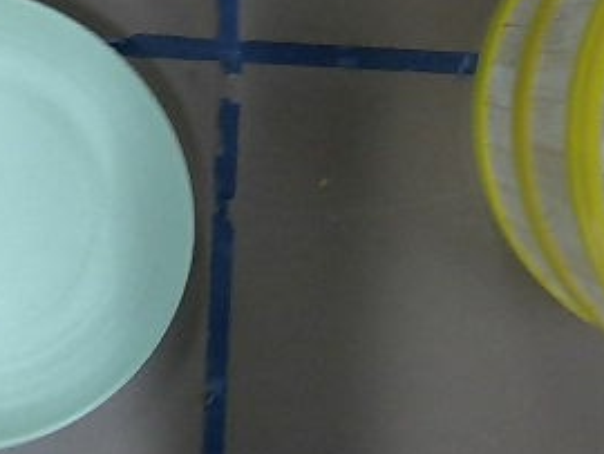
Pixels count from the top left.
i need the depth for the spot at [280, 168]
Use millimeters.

~464 mm

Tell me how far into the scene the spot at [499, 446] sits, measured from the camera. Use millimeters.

~511 mm

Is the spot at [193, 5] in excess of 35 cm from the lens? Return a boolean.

true

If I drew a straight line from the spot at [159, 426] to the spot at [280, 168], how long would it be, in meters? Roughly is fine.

~0.13 m

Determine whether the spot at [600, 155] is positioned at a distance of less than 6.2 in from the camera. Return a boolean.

false

